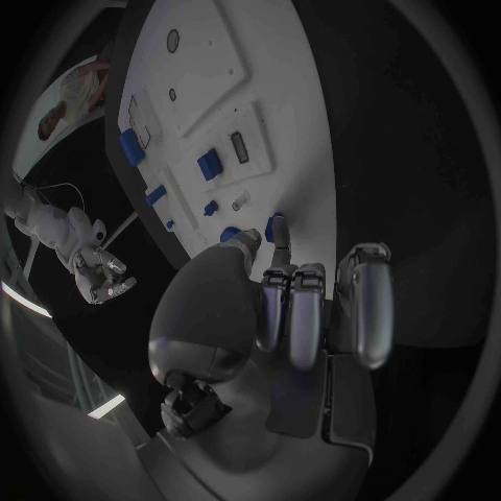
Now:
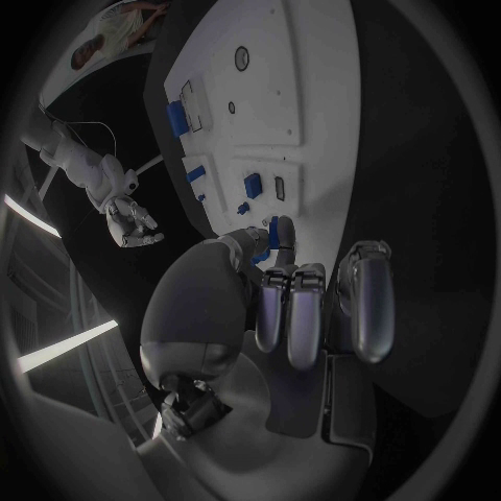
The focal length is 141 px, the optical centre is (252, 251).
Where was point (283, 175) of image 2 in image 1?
[238, 126]
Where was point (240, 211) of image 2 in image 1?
[207, 212]
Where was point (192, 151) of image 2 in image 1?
[151, 176]
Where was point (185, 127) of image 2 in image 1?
[139, 152]
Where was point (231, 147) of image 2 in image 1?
[182, 143]
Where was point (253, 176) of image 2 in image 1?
[207, 152]
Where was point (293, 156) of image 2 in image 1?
[244, 99]
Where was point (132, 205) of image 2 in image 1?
[97, 250]
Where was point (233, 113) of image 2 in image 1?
[174, 99]
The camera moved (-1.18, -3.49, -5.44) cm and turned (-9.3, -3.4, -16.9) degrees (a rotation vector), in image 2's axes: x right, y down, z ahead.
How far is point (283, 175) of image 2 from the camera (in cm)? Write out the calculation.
Match in image 1: (238, 126)
Lens distortion: too large to triangulate
Estimated depth ≈ 14.3 cm
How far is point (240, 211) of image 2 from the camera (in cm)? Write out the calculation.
Match in image 1: (207, 212)
Lens distortion: too large to triangulate
Estimated depth ≈ 23.6 cm
